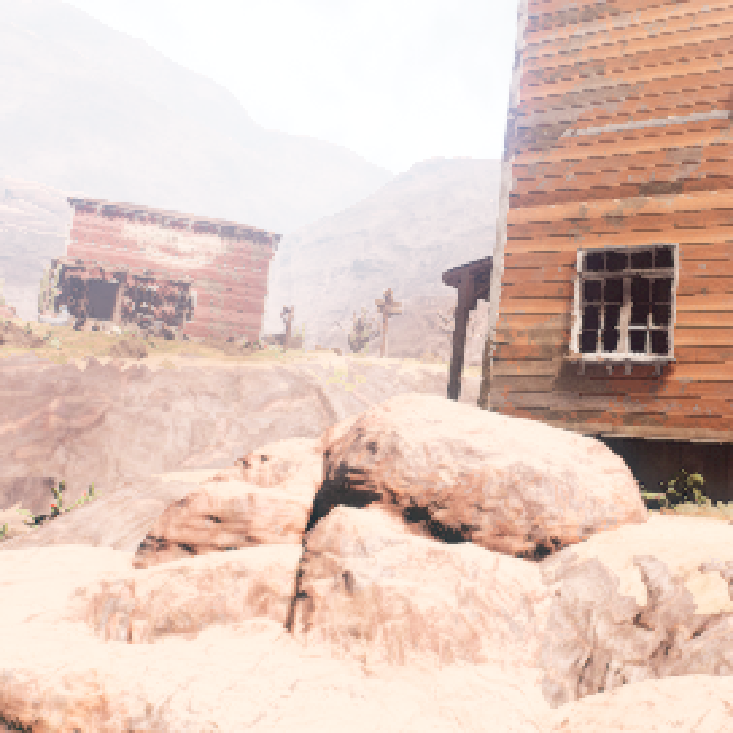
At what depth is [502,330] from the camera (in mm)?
11746

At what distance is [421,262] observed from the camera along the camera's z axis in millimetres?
77869

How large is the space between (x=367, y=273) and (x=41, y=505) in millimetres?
54223

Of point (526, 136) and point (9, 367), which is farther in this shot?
point (9, 367)

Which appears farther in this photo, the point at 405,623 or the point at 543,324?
the point at 543,324

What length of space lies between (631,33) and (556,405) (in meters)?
5.17

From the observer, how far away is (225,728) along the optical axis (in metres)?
4.12

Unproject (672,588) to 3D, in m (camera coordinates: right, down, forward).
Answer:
(1.83, 1.32, 4.91)

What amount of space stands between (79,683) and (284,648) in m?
1.08

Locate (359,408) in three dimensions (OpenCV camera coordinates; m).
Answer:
(0.01, 1.47, 31.61)

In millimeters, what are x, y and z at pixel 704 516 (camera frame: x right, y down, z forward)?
(3538, 1566, 8537)

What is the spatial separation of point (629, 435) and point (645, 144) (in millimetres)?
3831

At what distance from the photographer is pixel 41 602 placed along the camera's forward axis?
558 centimetres

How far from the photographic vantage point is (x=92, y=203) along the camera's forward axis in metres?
47.4

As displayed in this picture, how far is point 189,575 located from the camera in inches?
216

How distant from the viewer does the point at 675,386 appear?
10.0 m

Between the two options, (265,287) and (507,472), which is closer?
(507,472)

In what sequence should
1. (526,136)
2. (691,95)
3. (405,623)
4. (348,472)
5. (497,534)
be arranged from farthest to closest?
(526,136), (691,95), (348,472), (497,534), (405,623)

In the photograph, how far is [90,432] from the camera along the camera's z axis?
29415mm

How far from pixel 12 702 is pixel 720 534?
4.24m

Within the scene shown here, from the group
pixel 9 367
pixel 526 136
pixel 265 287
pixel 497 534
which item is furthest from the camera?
pixel 265 287

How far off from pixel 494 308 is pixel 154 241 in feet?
127

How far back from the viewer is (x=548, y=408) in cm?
1108
